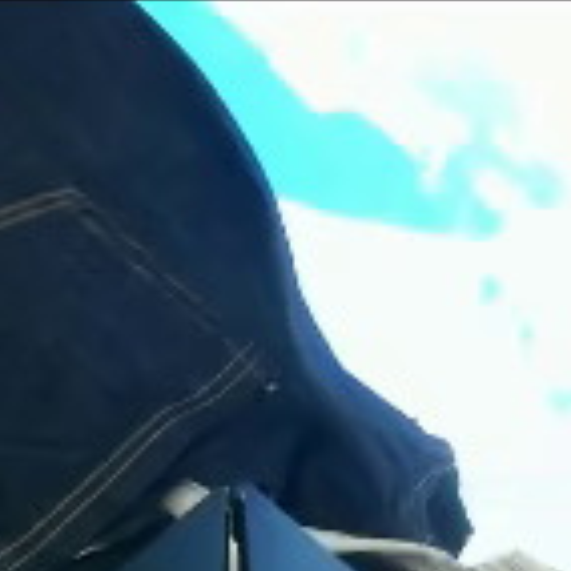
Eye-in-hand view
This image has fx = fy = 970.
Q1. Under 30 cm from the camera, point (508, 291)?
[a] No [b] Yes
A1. [a]

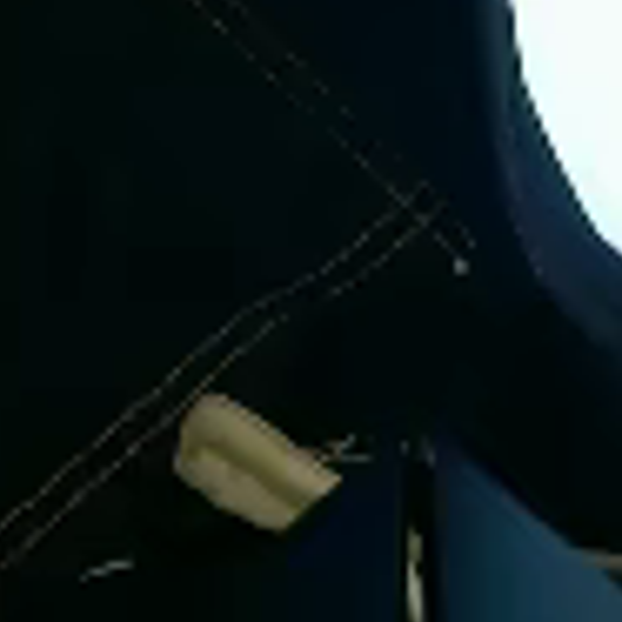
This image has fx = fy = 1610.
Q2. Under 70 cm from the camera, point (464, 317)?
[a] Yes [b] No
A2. [a]

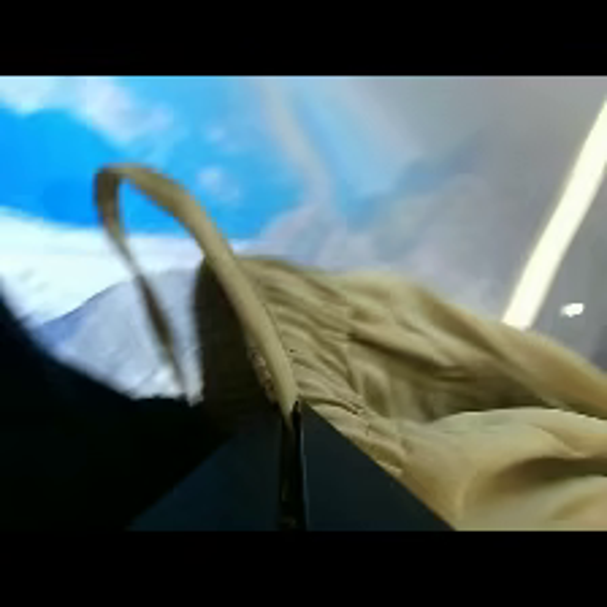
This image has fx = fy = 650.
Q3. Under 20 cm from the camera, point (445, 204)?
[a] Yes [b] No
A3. [b]

